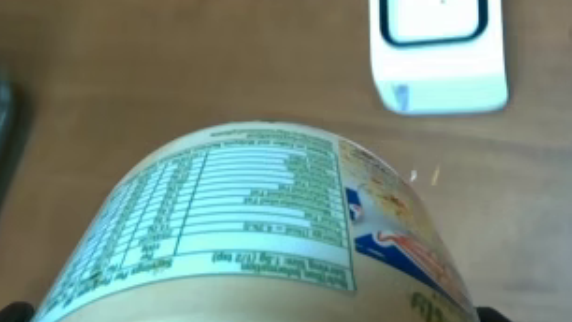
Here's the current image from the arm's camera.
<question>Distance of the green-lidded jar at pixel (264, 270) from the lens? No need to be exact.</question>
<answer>7 centimeters</answer>
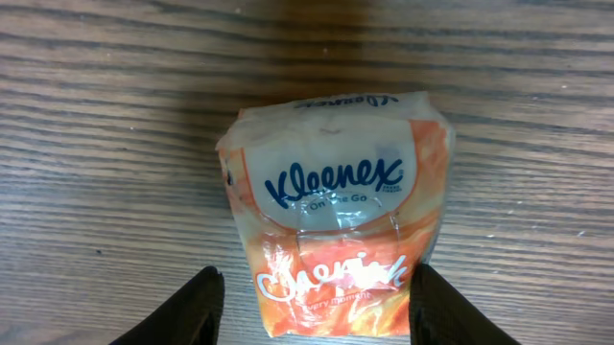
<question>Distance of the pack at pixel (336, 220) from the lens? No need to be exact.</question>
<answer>8 centimeters</answer>
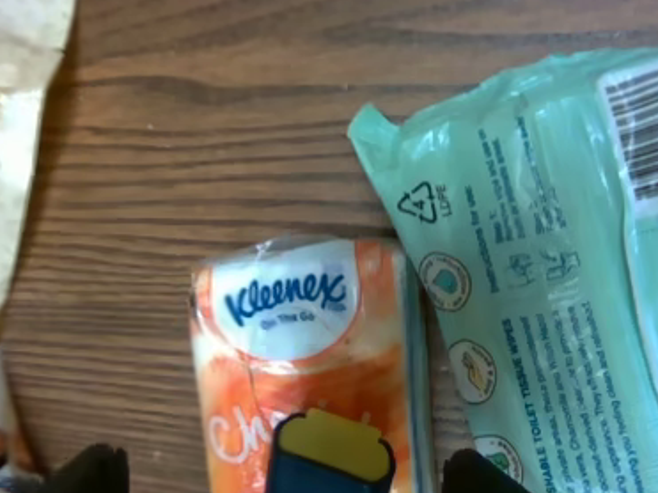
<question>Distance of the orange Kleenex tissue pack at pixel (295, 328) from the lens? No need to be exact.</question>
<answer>13 centimeters</answer>
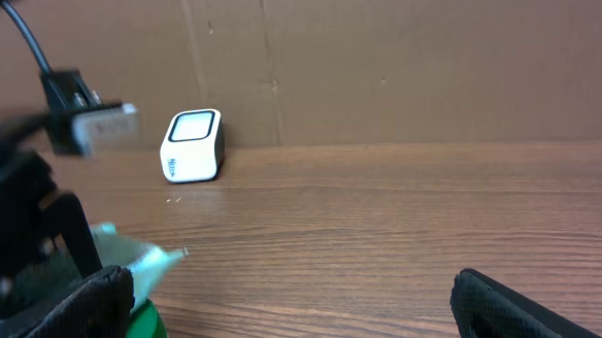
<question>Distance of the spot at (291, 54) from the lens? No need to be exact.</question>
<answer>57 centimeters</answer>
